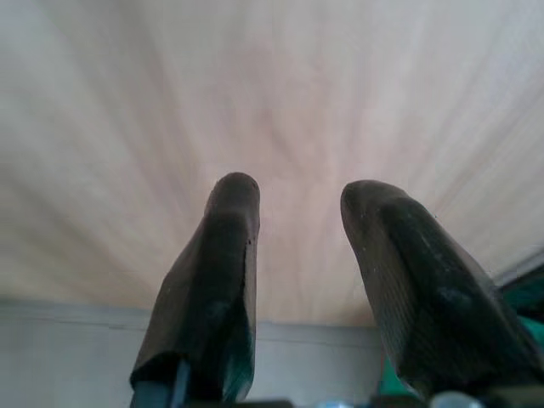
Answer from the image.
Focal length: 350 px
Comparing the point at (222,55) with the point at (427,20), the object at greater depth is the point at (222,55).
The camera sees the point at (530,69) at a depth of 6.1 inches.
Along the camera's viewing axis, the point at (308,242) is 13.2 inches out.
